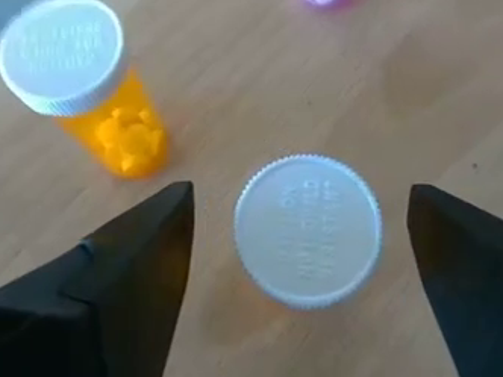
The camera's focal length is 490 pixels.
Prompt: Sliding a ruler held flat across the picture from its top edge downward, which of the white-capped bottle at pixel (306, 229) or the orange bottle at pixel (91, 96) does the ruler reach first? Format: JSON
Response: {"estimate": "the orange bottle"}

Prompt: A gripper sweeps horizontally across the image from the left edge to the right edge. Which does it pass first, the orange bottle at pixel (91, 96) or the white-capped bottle at pixel (306, 229)? Format: JSON
Response: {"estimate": "the orange bottle"}

Prompt: Listing the orange bottle at pixel (91, 96) and the white-capped bottle at pixel (306, 229) by position from left to right, someone accidentally reversed the order. Which ended up first, the white-capped bottle at pixel (306, 229) or the orange bottle at pixel (91, 96)? Format: JSON
Response: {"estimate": "the white-capped bottle"}

